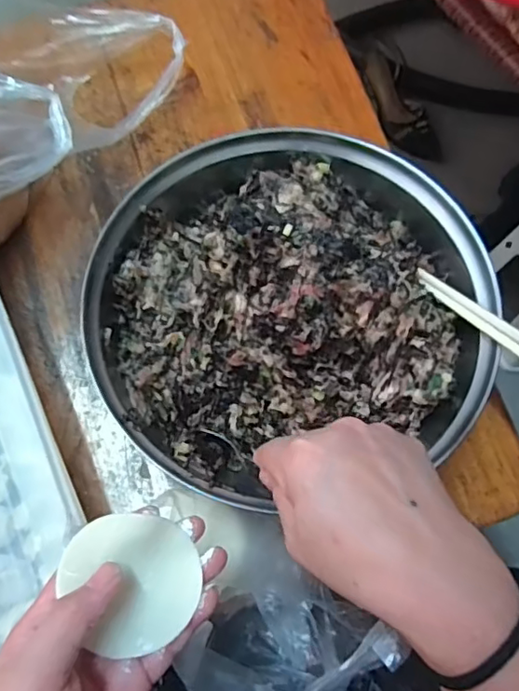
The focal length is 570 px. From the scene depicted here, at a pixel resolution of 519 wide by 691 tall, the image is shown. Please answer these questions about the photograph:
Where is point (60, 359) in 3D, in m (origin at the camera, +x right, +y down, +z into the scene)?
(-0.160, 0.012, 0.451)

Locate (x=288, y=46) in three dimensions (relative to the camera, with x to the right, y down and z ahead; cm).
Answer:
(2.6, -28.2, 56.7)

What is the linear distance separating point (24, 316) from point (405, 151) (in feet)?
2.89

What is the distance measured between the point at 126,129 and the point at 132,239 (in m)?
0.14

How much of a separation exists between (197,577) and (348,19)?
1.19m

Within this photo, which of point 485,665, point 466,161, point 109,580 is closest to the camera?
point 485,665

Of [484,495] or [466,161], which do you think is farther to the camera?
[466,161]

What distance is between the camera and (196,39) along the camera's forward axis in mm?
565

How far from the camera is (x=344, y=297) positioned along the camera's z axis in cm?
41.2

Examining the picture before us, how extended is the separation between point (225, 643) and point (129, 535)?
15.0cm

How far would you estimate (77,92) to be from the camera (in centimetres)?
53.8

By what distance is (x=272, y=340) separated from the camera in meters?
0.42

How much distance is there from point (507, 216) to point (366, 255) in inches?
30.67

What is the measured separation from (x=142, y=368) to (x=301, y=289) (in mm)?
125

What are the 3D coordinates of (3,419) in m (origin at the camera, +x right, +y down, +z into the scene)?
(-0.184, 0.053, 0.397)

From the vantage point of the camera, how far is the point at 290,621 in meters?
0.37

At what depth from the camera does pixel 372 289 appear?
40.1 centimetres

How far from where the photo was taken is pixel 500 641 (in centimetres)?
21.9

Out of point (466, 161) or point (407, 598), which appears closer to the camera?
point (407, 598)

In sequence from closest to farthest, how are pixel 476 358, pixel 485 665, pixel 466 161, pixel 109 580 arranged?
pixel 485 665 < pixel 109 580 < pixel 476 358 < pixel 466 161

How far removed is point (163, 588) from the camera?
0.925 feet

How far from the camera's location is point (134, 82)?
54.9cm
